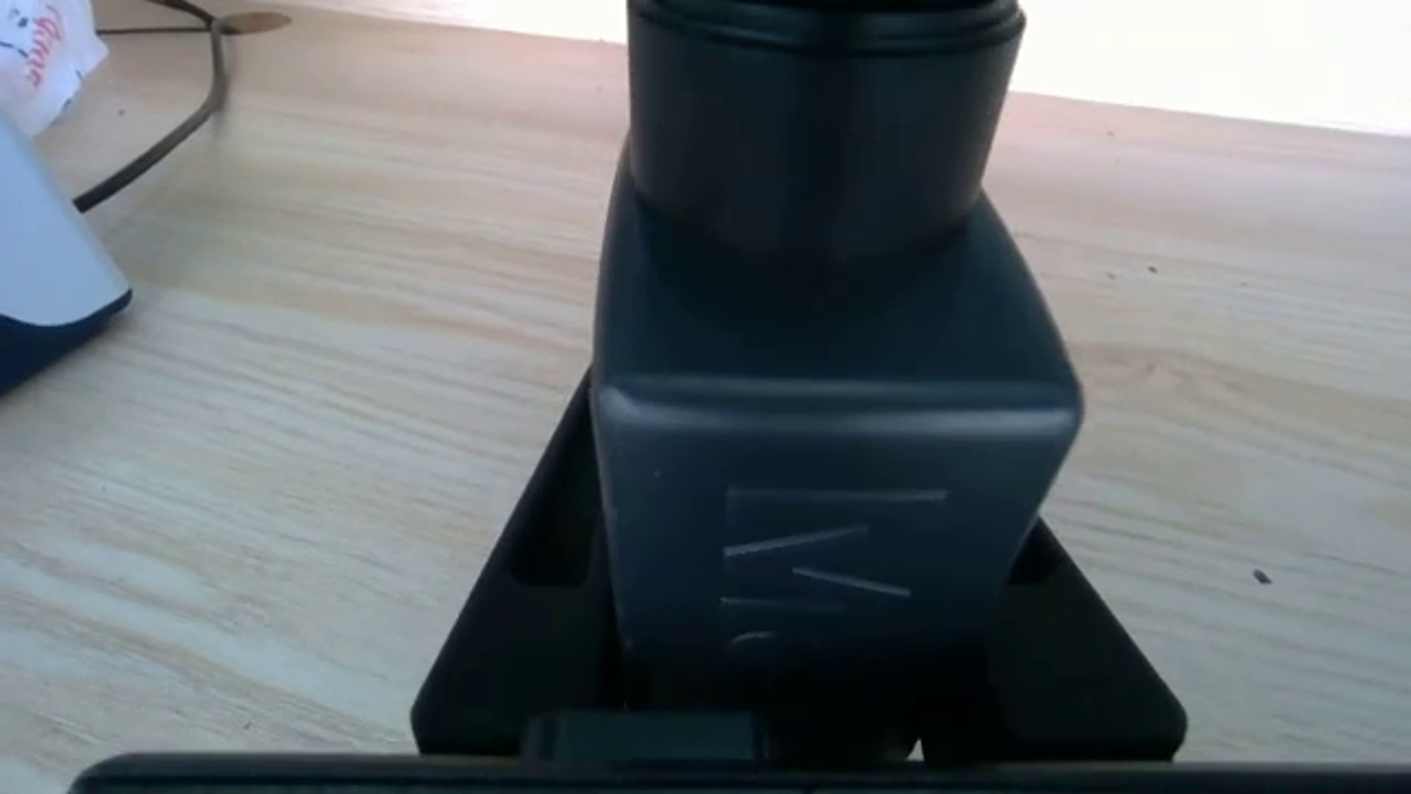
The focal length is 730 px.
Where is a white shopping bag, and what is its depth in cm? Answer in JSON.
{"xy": [51, 47], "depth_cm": 33.5}
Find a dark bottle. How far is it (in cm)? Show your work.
Location: (841, 398)
Endpoints: (596, 342), (1061, 342)
Span in the image = 1061 − 596 = 465 px
Actual span ≈ 3.8 cm
Distance from the camera = focal length × actual span ÷ span in the image = 730 × 3.8 ÷ 465 = 6.0 cm
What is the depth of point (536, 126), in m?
0.347
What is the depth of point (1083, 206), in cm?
28.9
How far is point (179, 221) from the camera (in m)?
0.281
